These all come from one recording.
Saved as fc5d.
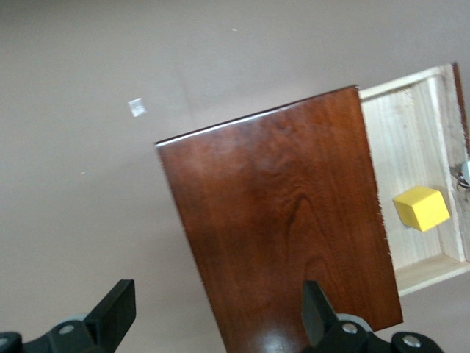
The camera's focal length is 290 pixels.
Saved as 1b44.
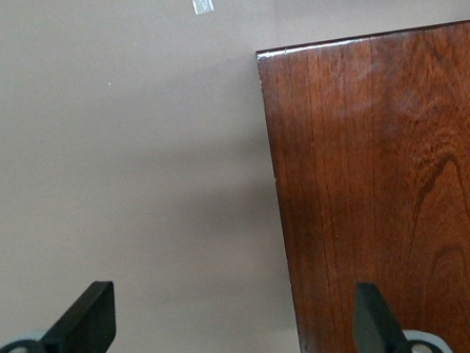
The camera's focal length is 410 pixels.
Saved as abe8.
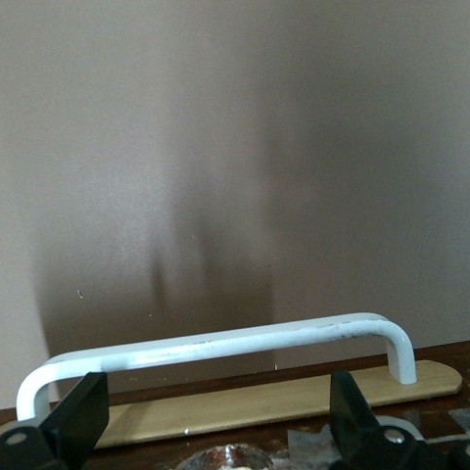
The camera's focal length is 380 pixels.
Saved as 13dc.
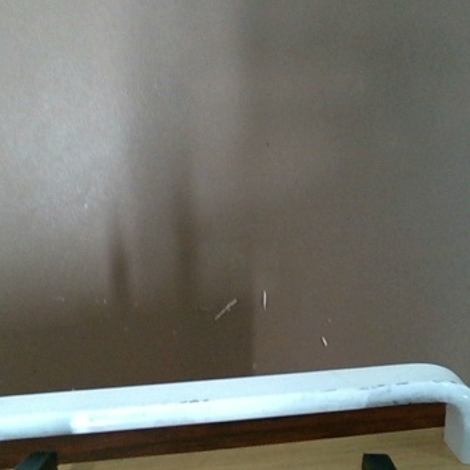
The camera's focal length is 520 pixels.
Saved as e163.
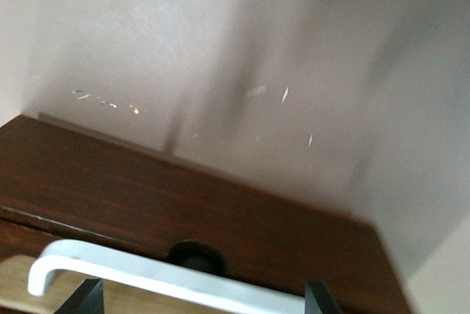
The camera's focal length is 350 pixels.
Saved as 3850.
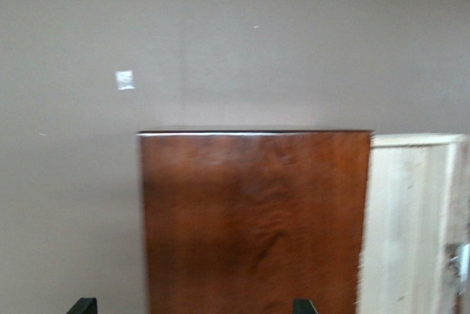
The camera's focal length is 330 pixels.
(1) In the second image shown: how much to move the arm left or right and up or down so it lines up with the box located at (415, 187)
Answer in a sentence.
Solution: Shift 149 millimetres right and 1 millimetre up.
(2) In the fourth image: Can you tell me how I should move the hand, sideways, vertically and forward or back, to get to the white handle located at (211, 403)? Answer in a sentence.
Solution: Head 2 millimetres right, 25 millimetres up and 11 millimetres back.
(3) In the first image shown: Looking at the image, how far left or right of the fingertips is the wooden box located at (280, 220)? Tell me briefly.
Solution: 65 millimetres right, approximately.
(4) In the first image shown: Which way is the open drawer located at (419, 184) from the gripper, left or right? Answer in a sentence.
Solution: I'd say right.
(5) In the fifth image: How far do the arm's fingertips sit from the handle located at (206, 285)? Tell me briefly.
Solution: About 7 millimetres from the handle located at (206, 285).
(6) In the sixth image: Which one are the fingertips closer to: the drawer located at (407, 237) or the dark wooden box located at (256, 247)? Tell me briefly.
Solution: The nearer one: the dark wooden box.
